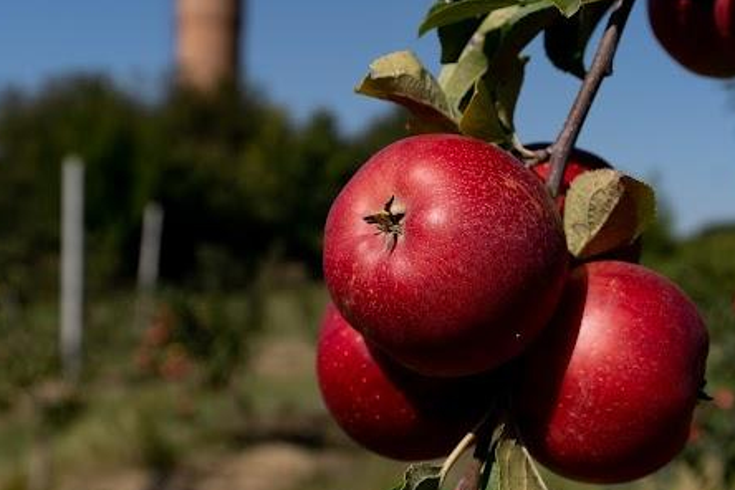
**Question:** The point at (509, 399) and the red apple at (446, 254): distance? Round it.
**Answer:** ~6 cm

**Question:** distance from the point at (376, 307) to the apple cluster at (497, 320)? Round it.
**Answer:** ~4 cm

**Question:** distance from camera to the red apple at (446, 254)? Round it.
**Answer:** ~44 cm

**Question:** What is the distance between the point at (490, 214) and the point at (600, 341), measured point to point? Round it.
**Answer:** ~5 cm

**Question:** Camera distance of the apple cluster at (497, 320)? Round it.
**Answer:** ~43 cm

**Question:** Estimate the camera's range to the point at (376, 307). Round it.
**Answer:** ~44 cm

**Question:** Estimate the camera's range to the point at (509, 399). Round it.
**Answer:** ~47 cm

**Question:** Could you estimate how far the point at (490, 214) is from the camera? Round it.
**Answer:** ~44 cm

